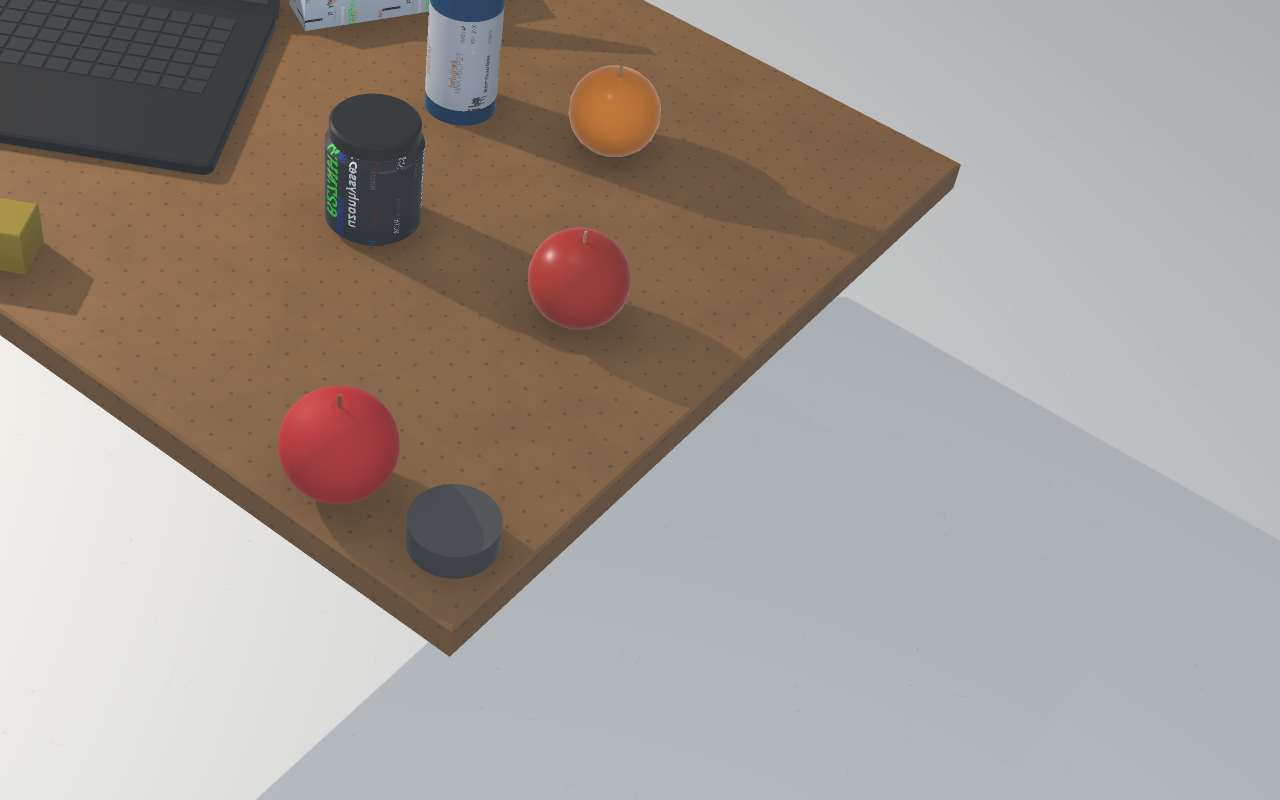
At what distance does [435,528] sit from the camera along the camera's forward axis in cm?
111.8

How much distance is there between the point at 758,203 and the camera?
1437mm

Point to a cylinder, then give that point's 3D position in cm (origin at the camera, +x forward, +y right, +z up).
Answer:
(453,531), at (111.8, -12.1, -8.5)

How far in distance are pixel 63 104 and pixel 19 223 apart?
181 mm

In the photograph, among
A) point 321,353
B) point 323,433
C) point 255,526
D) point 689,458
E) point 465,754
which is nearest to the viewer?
point 323,433

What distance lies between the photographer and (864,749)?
1937mm

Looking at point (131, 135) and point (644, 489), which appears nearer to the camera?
point (131, 135)

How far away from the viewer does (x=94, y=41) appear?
145.4 centimetres

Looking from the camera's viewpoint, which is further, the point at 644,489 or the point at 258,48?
the point at 644,489

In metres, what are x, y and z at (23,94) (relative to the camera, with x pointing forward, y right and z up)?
(1.393, -0.498, 0.247)

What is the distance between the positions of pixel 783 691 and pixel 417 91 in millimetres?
854

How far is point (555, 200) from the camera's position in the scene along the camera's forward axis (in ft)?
4.61

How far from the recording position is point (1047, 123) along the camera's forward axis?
2857mm

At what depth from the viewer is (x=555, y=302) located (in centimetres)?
125.8

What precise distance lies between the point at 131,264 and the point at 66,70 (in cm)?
23.7

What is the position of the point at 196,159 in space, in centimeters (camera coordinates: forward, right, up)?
(136.4, -35.0, 19.0)

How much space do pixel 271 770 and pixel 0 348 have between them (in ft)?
2.39

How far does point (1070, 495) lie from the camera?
2259mm
